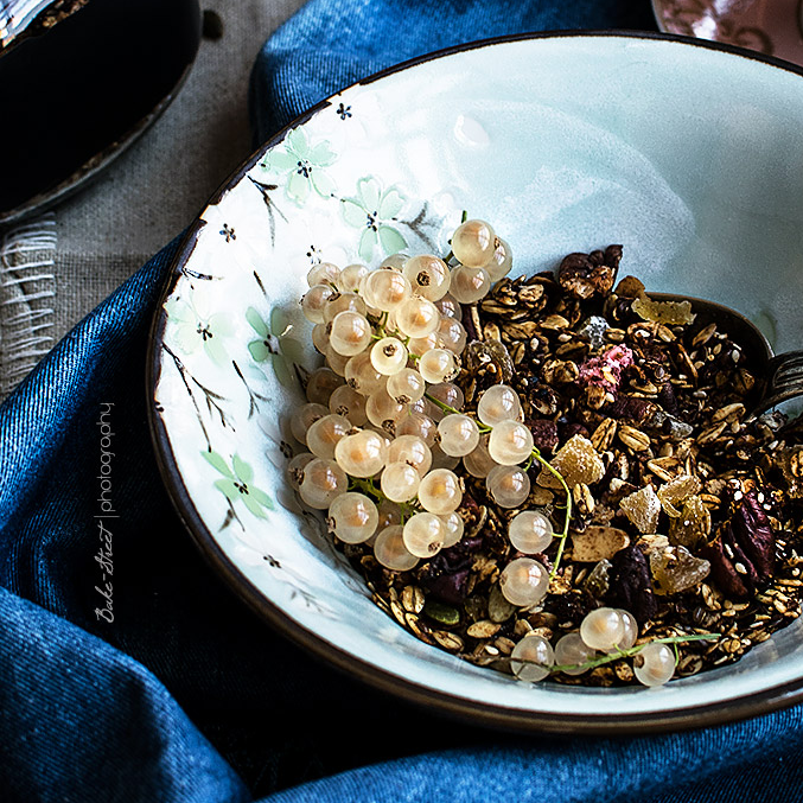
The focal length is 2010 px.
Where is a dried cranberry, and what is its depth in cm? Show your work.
Location: (741, 549)
Opposite edges: (732, 598), (756, 491)
Apparent span = sqrt((756 - 732)^2 + (598 - 491)^2) = 110 px
True span: about 2.3 cm
Depth = focal length * true span / apparent span = 2010 * 2.3 / 110 = 42.0 cm
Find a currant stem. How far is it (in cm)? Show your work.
Location: (630, 652)
Opposite edges: (550, 671), (719, 633)
Apparent span = sqrt((719 - 550)^2 + (671 - 633)^2) = 173 px
True span: about 3.4 cm
Depth = focal length * true span / apparent span = 2010 * 3.4 / 173 = 39.5 cm
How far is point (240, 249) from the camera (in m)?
0.438
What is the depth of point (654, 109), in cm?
47.2
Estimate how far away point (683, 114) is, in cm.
47.1
